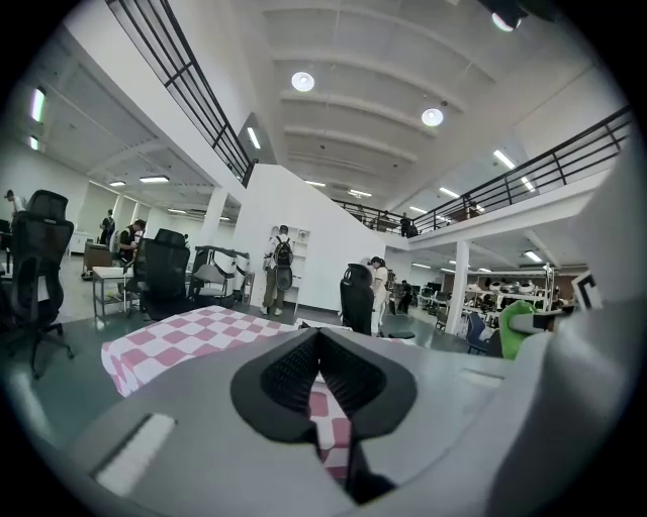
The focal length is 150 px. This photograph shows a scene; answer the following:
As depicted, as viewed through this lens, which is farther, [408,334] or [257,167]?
[257,167]

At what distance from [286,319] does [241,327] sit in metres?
2.276

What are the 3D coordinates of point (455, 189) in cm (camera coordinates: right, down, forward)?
(632.1, -308.3, 531.7)

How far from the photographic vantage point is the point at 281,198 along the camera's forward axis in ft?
12.013

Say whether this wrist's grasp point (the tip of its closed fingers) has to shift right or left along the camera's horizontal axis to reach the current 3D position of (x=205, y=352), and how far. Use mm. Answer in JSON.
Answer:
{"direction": "left", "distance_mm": 355}

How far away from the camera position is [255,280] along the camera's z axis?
302.4 centimetres

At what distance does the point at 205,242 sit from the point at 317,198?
9.129ft

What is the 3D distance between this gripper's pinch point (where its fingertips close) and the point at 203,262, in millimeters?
2812

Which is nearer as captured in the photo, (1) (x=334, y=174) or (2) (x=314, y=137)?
(2) (x=314, y=137)

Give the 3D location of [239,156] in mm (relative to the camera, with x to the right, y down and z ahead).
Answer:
(-2013, -2496, 3136)

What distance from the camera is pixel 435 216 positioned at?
4.366 m

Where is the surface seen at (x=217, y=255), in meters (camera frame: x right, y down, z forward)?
(-1.697, 0.011, 2.259)

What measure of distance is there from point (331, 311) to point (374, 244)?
2.062 metres

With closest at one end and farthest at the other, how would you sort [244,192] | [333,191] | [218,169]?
[218,169]
[244,192]
[333,191]

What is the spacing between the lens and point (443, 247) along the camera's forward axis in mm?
4256

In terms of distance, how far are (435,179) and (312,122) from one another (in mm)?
5083

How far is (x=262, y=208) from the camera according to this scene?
11.851ft

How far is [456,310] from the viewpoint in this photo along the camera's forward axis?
2798 millimetres

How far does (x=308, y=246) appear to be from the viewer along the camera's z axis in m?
3.600

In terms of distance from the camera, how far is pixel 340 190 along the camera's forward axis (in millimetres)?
8076

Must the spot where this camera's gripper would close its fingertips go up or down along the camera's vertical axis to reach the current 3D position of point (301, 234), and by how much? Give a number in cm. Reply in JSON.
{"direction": "up", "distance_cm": 54.5}

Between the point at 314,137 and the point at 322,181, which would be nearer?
the point at 314,137

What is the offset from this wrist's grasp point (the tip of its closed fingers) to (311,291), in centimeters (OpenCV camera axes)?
(-19.3, 81.2, 345.9)

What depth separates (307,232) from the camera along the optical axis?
141.30 inches

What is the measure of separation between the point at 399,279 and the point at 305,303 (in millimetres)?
4739

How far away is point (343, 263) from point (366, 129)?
16.872 feet

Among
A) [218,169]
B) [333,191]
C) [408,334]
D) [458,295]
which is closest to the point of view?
[408,334]
